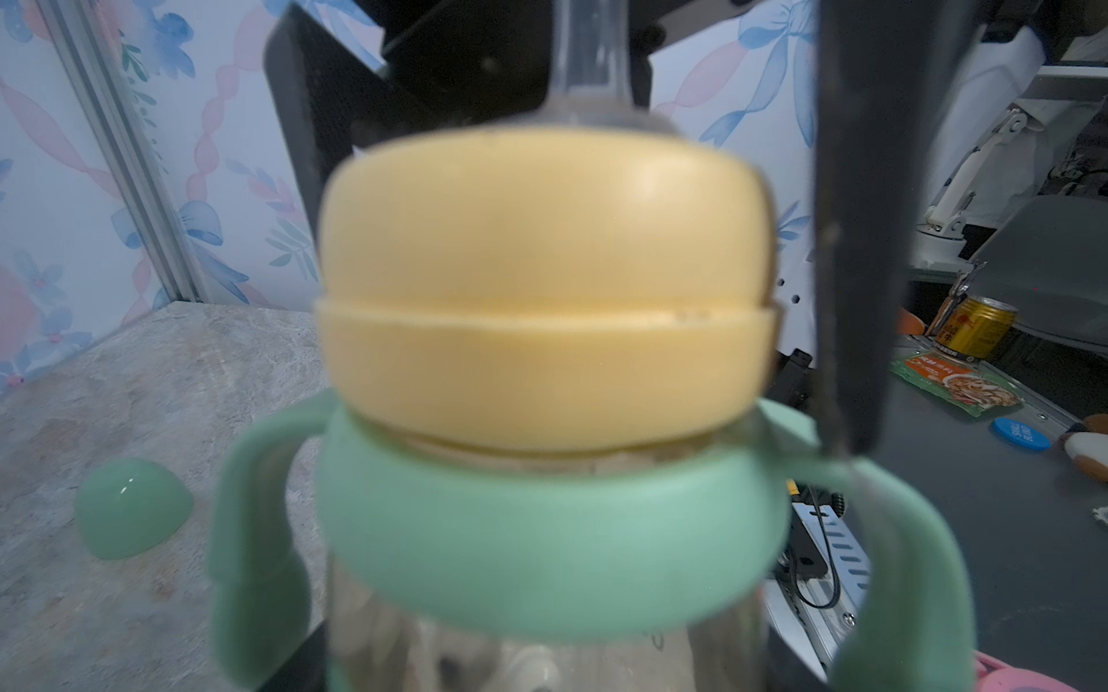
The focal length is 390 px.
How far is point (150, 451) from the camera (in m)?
0.354
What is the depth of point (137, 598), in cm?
25.9
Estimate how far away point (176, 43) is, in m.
0.471
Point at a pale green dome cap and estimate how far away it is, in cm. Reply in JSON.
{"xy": [134, 509], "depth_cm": 27.7}
